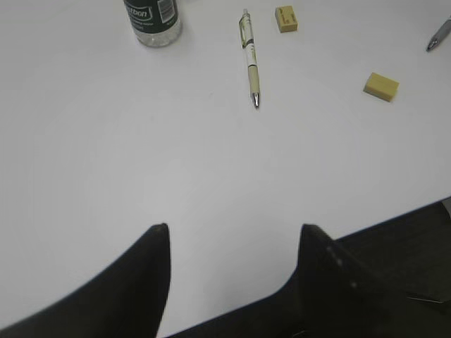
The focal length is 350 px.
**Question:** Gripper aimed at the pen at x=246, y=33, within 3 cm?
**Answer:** no

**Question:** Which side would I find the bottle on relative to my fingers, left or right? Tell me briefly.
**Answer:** Confirmed: left.

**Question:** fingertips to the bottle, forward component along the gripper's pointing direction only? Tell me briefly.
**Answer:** The bottle is 31.4 cm ahead.

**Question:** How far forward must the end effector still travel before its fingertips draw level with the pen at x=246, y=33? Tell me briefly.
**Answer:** About 35.2 cm, forward only.

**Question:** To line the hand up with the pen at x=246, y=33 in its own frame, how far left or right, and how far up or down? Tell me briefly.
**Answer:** The gripper should go 2.2 cm right and 6.0 cm up.

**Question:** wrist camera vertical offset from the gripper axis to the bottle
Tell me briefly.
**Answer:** Offset is 7.7 cm up.

